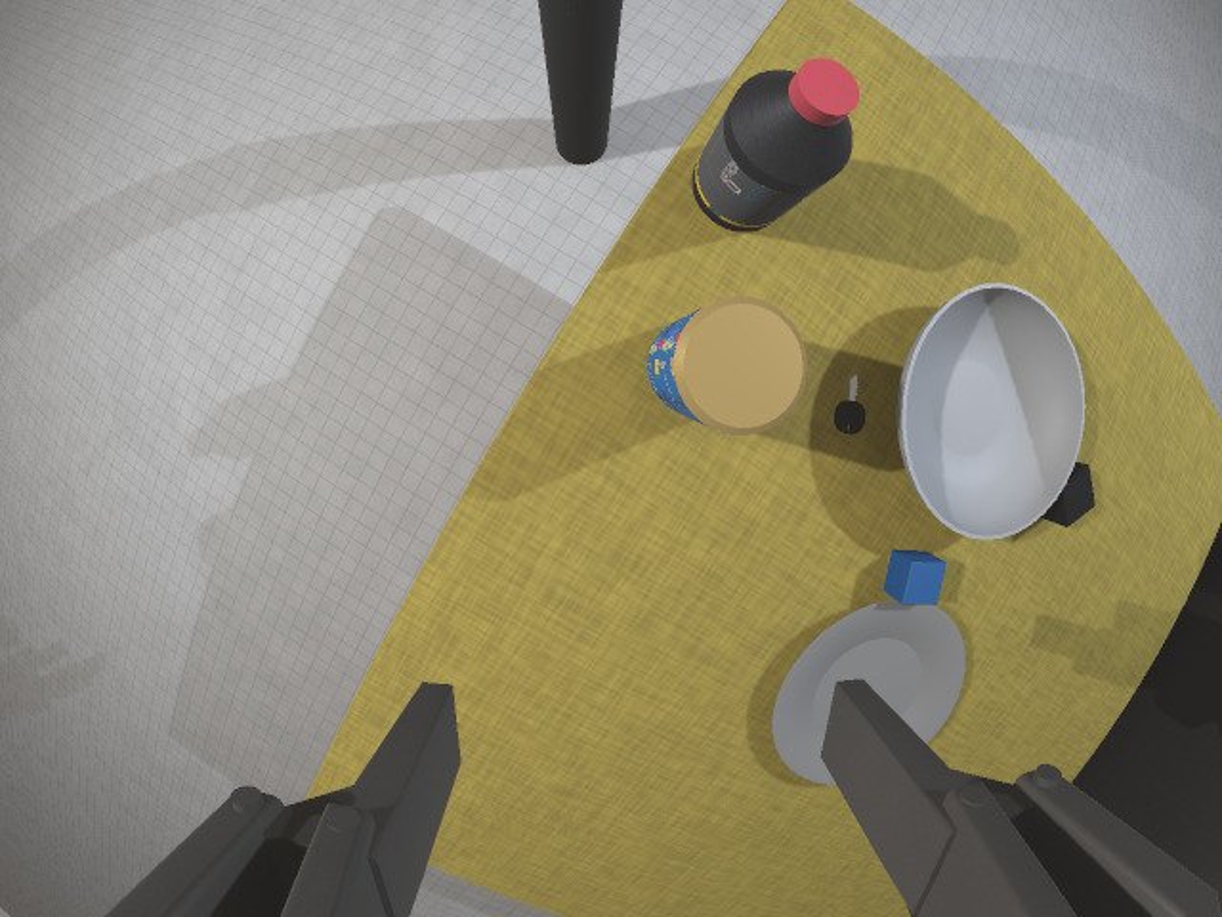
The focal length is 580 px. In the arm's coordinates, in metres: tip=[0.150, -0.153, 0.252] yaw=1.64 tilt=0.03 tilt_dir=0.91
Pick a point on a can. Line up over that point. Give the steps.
Can: at (730, 365)
Where the gripper would land: (602, 471)
Gap right in the image ≈ 0.053 m
Gap up in the image ≈ 0.072 m
Image right, in the arm's axes = (cos(yaw), sin(yaw)) = (cos(1.64), sin(1.64)) = (-0.069, 0.998)
Image up, in the arm's axes = (-sin(yaw), cos(yaw)) = (-0.998, -0.069)
Move = gap right · image right + gap up · image up = 0.053 · (-0.069, 0.998) + 0.072 · (-0.998, -0.069) = (-0.076, 0.048) m
Target = tip + move = (0.150, -0.153) + (-0.076, 0.048) = (0.074, -0.105) m
Distance to move = √((-0.076)² + 0.048²) = 0.090 m
Lined up already (within 0.02 m)? 0.090 ≥ 0.02, so no
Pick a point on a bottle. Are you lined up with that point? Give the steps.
Bottle: at (776, 144)
Where the gripper would land: (602, 471)
Gap right in the image ≈ 0.075 m
Gap up in the image ≈ 0.182 m
Image right, in the arm's axes = (cos(yaw), sin(yaw)) = (cos(1.64), sin(1.64)) = (-0.069, 0.998)
Image up, in the arm's axes = (-sin(yaw), cos(yaw)) = (-0.998, -0.069)
Move = gap right · image right + gap up · image up = 0.075 · (-0.069, 0.998) + 0.182 · (-0.998, -0.069) = (-0.187, 0.062) m
Target = tip + move = (0.150, -0.153) + (-0.187, 0.062) = (-0.037, -0.091) m
Distance to move = √((-0.187)² + 0.062²) = 0.197 m
Lined up (within 0.02 m)? 0.197 ≥ 0.02, so no
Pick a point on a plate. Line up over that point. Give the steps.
Plate: at (881, 654)
Where the gripper would land: (602, 471)
Gap right in the image ≈ 0.228 m
Gap up in the image ≈ -0.147 m
Image right, in the arm's axes = (cos(yaw), sin(yaw)) = (cos(1.64), sin(1.64)) = (-0.069, 0.998)
Image up, in the arm's axes = (-sin(yaw), cos(yaw)) = (-0.998, -0.069)
Move = gap right · image right + gap up · image up = 0.228 · (-0.069, 0.998) + (-0.147) · (-0.998, -0.069) = (0.131, 0.238) m
Target = tip + move = (0.150, -0.153) + (0.131, 0.238) = (0.281, 0.085) m
Distance to move = √(0.131² + 0.238²) = 0.272 m
Lined up already (within 0.02 m)? 0.272 ≥ 0.02, so no
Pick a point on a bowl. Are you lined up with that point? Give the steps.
Bowl: at (991, 411)
Where the gripper would land: (602, 471)
Gap right in the image ≈ 0.307 m
Gap up in the image ≈ 0.053 m
Image right, in the arm's axes = (cos(yaw), sin(yaw)) = (cos(1.64), sin(1.64)) = (-0.069, 0.998)
Image up, in the arm's axes = (-sin(yaw), cos(yaw)) = (-0.998, -0.069)
Move = gap right · image right + gap up · image up = 0.307 · (-0.069, 0.998) + 0.053 · (-0.998, -0.069) = (-0.074, 0.303) m
Target = tip + move = (0.150, -0.153) + (-0.074, 0.303) = (0.076, 0.150) m
Distance to move = √((-0.074)² + 0.303²) = 0.312 m
Lined up (within 0.02 m)? 0.312 ≥ 0.02, so no
